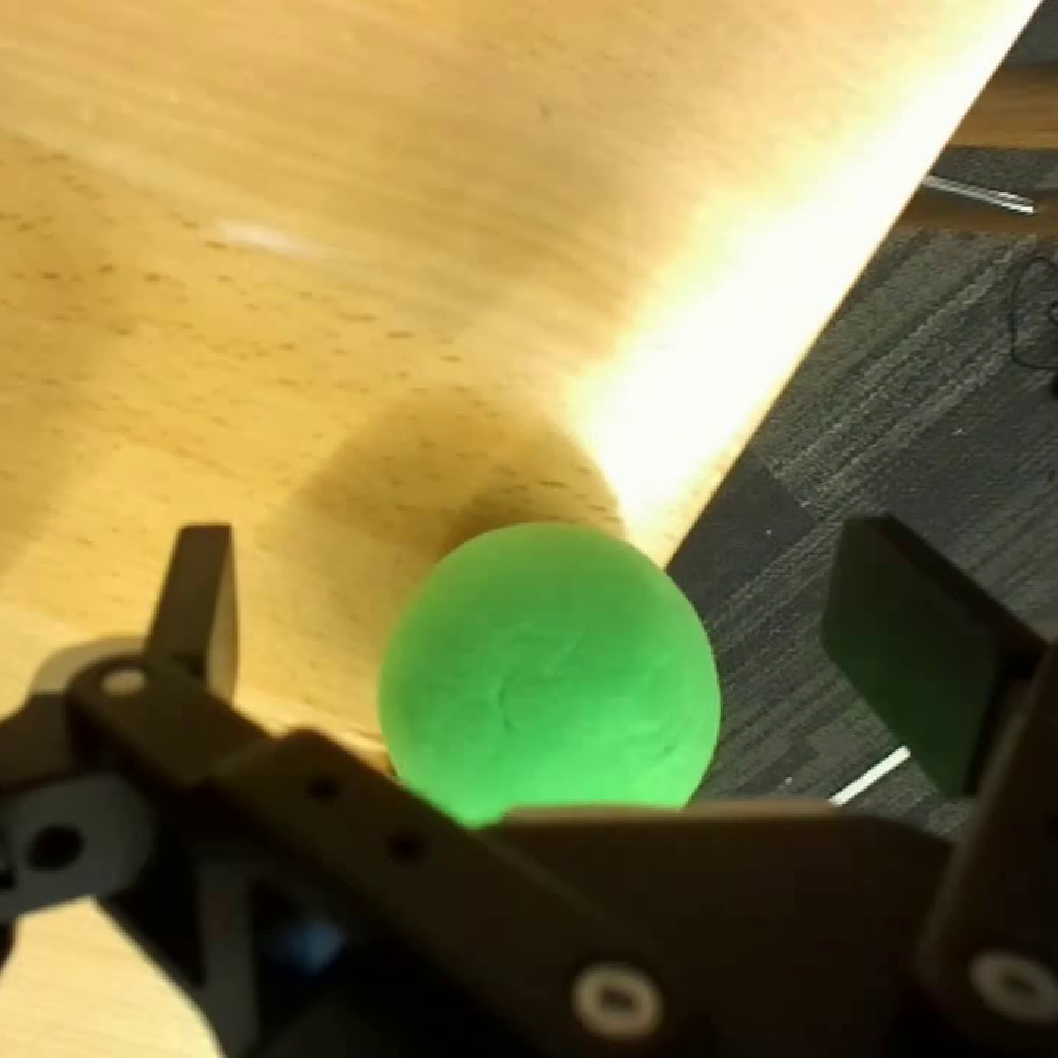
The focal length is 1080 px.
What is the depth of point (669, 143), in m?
0.194
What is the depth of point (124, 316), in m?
0.203
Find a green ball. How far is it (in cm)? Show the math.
Location: (550, 703)
Edge pixels: (380, 685), (712, 656)
Size in the image = sqrt((712 - 380)**2 + (685 - 656)**2) = 333 px
Real size ~ 6.0 cm
Distance from the camera = focal length * real size / size in the image = 1080 * 6.0 / 333 = 19.5 cm
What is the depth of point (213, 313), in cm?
20.4
